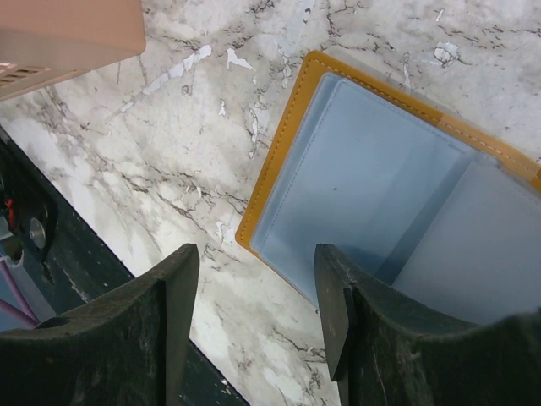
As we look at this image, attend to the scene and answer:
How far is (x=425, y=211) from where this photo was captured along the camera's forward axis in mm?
129

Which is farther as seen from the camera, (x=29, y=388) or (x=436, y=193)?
(x=436, y=193)

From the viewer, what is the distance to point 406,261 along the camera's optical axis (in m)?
0.136

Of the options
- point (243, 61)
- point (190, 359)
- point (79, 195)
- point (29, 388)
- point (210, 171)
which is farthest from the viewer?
point (79, 195)

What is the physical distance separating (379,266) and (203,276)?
122mm

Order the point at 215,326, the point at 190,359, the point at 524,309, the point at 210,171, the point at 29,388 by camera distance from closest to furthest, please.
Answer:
1. the point at 29,388
2. the point at 524,309
3. the point at 210,171
4. the point at 215,326
5. the point at 190,359

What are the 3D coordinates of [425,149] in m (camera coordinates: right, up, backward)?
(0.054, 0.019, -0.126)

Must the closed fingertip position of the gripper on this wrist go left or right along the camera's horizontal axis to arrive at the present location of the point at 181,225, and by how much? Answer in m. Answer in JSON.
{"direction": "left", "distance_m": 0.051}

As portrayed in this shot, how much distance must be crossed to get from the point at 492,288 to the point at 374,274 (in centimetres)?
4.1

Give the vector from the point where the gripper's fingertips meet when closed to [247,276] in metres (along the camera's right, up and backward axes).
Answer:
(-0.008, -0.022, -0.056)

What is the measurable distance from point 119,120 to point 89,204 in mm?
84

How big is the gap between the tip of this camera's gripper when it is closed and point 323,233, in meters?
0.029

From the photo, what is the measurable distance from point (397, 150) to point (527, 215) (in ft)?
0.148

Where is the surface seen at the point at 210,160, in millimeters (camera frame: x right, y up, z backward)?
(-34, 24, -207)

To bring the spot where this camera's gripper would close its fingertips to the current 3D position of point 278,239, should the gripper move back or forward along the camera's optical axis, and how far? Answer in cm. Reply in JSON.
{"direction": "forward", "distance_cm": 2.1}

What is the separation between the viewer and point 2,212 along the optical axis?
0.374 metres

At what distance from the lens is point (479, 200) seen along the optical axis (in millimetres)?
117

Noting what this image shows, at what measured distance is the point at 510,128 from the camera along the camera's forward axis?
0.397 feet

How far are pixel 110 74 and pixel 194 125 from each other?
0.087 m

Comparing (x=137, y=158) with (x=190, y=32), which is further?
(x=137, y=158)

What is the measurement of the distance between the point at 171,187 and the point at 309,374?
0.136 meters

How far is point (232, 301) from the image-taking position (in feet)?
0.708

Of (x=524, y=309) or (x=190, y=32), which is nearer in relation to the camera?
(x=524, y=309)

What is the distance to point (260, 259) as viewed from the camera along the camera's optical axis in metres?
0.185

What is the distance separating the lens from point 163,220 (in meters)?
0.241

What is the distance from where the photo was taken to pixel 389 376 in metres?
0.062

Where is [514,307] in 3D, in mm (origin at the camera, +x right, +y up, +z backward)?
(78, -33, -115)
